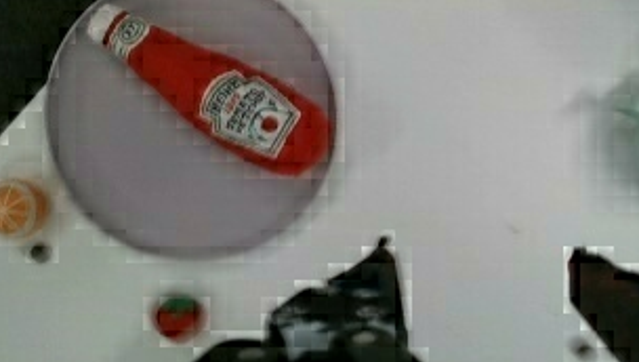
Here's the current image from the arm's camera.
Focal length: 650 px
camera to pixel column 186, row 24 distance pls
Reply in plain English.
Its depth is about 56.1 cm.
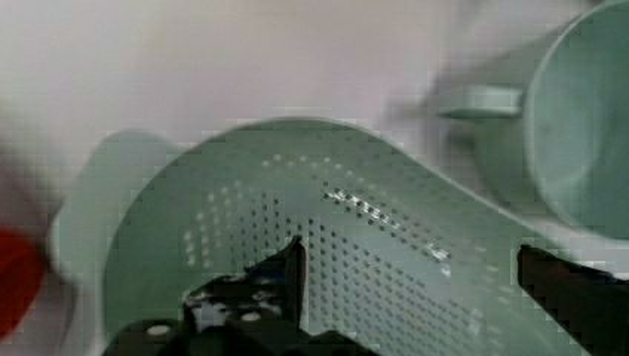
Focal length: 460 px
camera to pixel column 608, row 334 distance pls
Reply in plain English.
Its depth is about 12.0 cm.
